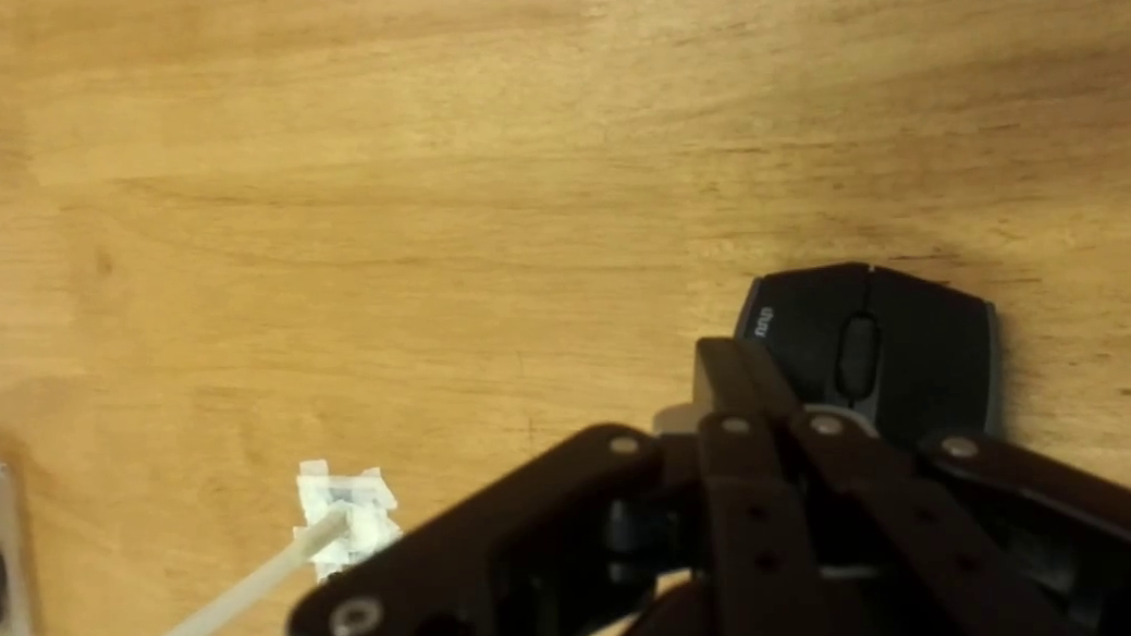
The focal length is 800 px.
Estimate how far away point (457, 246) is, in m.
0.25
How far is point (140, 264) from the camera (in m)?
0.30
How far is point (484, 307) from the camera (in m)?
0.24
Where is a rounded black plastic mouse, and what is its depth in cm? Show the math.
Pixel: (924, 347)
Edge pixels: (742, 311), (1004, 393)
Size in the image = √((1004 - 742)² + (393 - 311)²) = 275 px
Actual size ≈ 6.2 cm
Depth = focal length · actual size / size in the image = 800 · 6.2 / 275 = 18.0 cm
